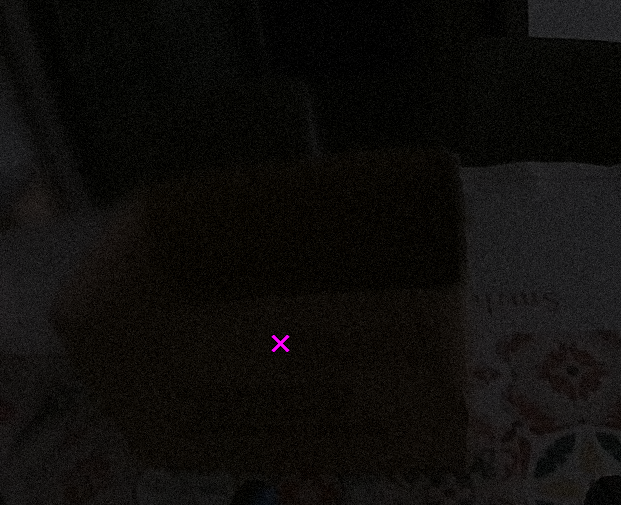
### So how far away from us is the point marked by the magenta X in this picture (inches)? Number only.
10.2

